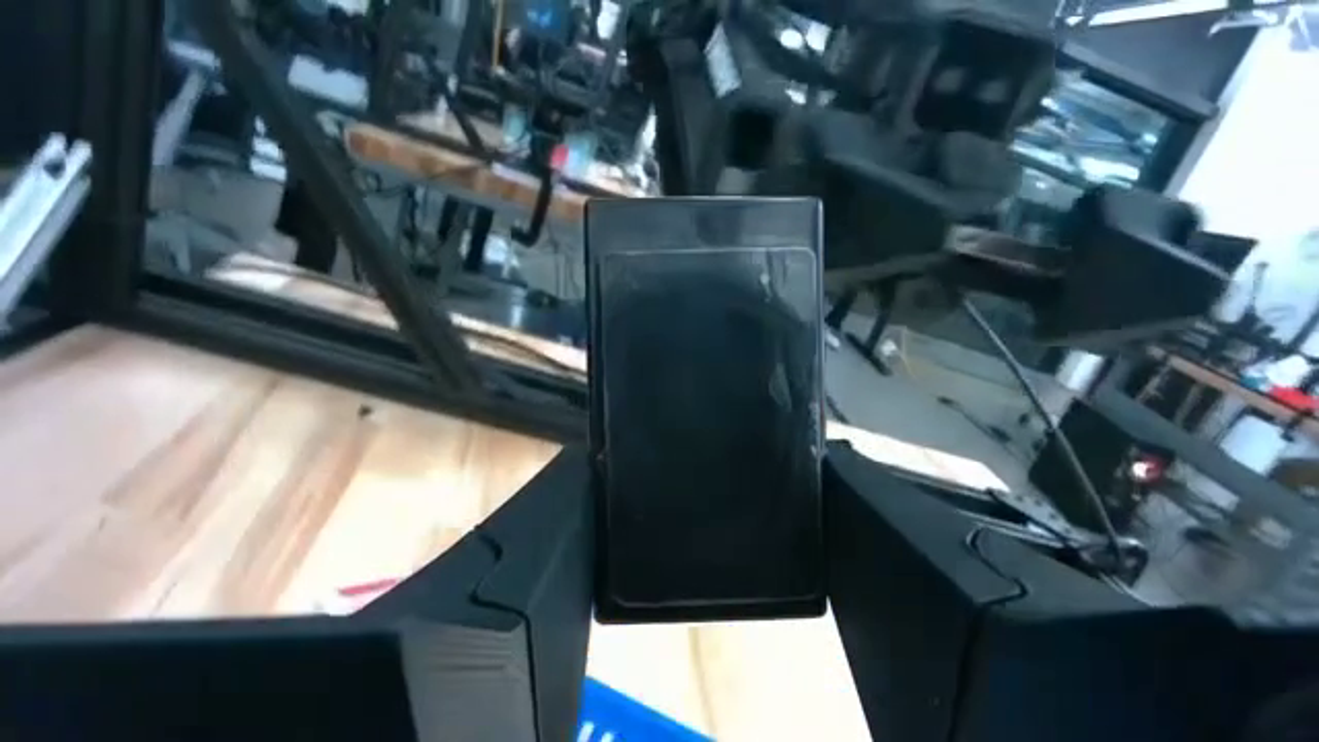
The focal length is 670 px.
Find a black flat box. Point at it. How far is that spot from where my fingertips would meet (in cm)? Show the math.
Where the fingertips would meet: at (721, 479), depth: about 10.9 cm
Black flat box: at (707, 429), depth: about 9.4 cm
Ahead = object depth - fingertip depth = 9.4 - 10.9 = -1.5 cm
Right of the fingertips: about -0.3 cm
Down from the fingertips: about -0.9 cm
Straight-line distance = sqrt(ahead^2 + right^2 + down^2) = sqrt((-1.5)^2 + (-0.3)^2 + (-0.9)^2) = 1.8 cm
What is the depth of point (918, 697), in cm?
7.1
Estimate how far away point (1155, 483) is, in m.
2.92
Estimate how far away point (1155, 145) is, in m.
4.47
